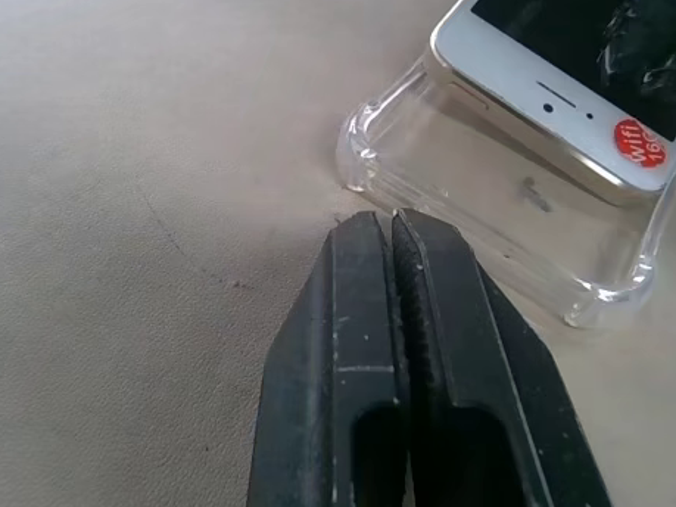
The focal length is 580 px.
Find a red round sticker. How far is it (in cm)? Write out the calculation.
Position in the image: (636, 142)
Edge pixels: (615, 126), (662, 163)
Apparent size = sqrt((662 - 615)^2 + (163 - 126)^2) = 60 px
True size: about 1.1 cm
Distance = focal length * true size / apparent size = 580 * 1.1 / 60 = 10.6 cm
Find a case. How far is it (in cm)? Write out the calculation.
Position in the image: (575, 252)
Edge pixels: (342, 131), (655, 257)
Apparent size = sqrt((655 - 342)^2 + (257 - 131)^2) = 337 px
True size: about 6.2 cm
Distance = focal length * true size / apparent size = 580 * 6.2 / 337 = 10.7 cm
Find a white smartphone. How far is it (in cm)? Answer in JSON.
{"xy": [516, 49], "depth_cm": 11.9}
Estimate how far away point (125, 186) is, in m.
0.103
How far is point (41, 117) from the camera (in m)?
0.108
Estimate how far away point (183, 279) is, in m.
0.095
